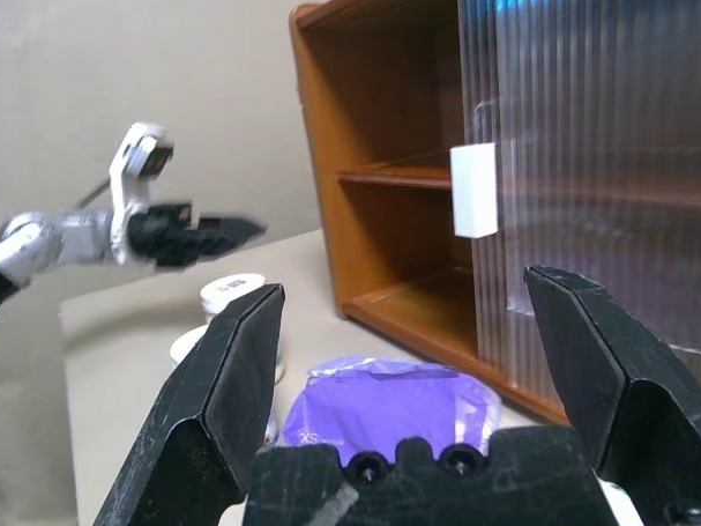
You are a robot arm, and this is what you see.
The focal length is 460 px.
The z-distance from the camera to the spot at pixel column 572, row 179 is 261 mm.
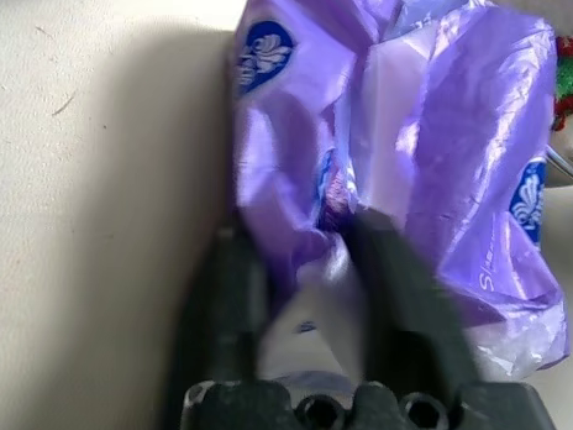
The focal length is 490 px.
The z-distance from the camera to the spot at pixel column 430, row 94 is 123 mm.
